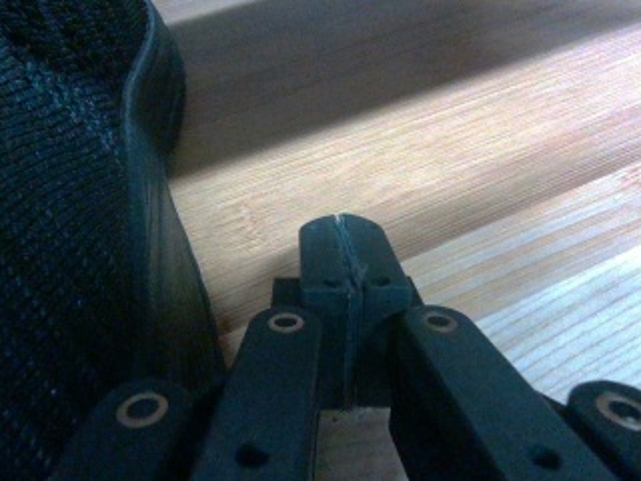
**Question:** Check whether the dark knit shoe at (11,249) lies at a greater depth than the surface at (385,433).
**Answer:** No

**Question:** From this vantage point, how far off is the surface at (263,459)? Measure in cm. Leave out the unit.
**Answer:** 4.7

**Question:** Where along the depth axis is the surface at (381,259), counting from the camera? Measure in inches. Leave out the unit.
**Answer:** 3.4

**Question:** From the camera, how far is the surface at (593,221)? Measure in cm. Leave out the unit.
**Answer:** 12.8

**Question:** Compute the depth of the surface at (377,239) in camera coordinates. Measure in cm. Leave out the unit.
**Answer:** 9.2

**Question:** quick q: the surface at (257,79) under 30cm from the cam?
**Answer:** Yes

